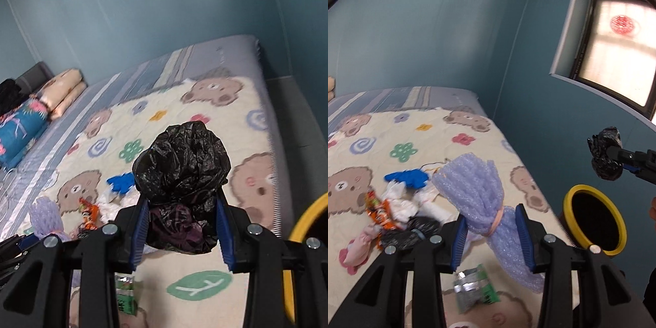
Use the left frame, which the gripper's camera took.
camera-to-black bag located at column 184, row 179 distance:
0.11 m.
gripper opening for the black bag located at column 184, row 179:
0.05 m.
